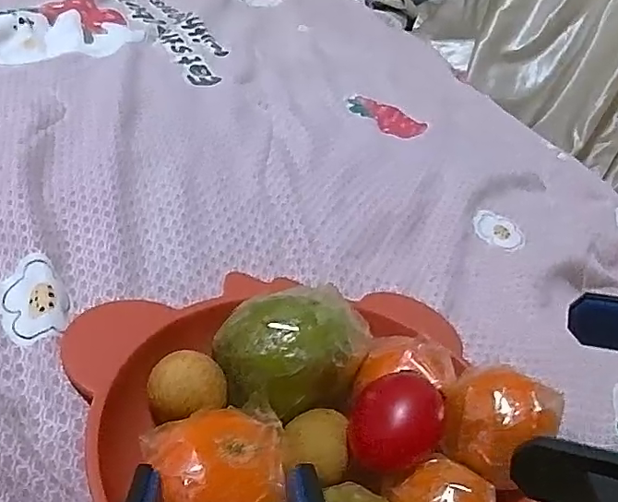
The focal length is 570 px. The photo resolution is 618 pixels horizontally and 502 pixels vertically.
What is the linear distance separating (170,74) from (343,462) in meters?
0.283

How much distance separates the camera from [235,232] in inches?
9.73

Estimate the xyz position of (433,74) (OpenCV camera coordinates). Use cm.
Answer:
(13.5, -18.9, 57.4)

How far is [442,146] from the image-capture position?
40.1cm

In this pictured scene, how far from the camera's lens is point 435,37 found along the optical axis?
4.913ft

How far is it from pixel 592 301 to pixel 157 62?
0.312m

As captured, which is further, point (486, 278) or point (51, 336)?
point (486, 278)

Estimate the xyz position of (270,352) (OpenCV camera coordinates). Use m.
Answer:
(-0.012, 0.031, 0.172)

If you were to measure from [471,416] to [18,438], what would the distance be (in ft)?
0.448

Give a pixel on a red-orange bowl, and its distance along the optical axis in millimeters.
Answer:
(105, 438), 141 millimeters

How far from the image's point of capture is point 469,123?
47.8cm

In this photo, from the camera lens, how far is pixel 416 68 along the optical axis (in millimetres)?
569

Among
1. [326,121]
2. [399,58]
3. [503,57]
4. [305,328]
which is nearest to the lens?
[305,328]

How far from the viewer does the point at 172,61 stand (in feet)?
1.247

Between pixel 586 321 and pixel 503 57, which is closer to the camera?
pixel 586 321

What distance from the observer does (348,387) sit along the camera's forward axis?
0.187 m

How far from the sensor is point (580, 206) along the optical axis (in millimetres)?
409

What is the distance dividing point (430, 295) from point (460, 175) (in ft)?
0.395

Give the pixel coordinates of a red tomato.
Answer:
(396, 420)
